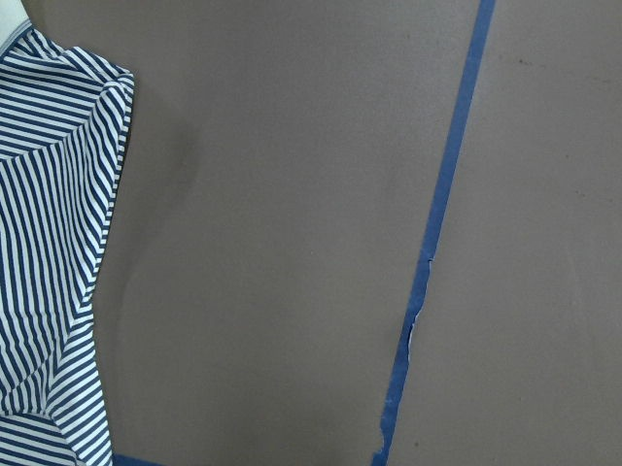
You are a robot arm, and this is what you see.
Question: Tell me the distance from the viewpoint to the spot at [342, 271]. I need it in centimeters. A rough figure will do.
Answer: ~30 cm

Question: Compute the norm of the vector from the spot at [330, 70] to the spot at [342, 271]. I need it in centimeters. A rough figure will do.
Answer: ~14 cm

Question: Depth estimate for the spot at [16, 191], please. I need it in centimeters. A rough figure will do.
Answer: ~30 cm

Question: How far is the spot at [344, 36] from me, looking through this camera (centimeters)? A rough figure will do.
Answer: ~31 cm

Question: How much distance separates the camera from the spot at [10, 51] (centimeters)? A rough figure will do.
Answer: ~30 cm

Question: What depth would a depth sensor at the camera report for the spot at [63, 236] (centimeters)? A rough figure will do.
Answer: ~30 cm

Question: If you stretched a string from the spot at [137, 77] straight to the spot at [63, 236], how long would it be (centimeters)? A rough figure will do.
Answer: ~12 cm

